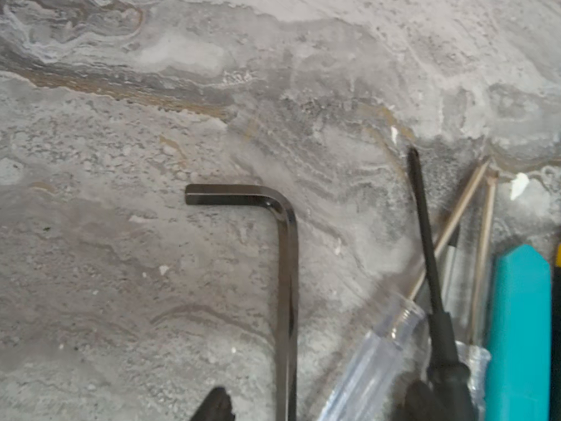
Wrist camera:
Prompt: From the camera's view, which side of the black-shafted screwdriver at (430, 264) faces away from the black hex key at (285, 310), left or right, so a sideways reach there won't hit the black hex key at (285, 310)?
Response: Right.

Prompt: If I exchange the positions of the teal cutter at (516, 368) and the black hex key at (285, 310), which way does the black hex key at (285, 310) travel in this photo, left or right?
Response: Right.

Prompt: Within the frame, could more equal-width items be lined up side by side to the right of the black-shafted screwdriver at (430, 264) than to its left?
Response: No.

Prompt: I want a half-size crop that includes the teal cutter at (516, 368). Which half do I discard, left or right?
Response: Left.

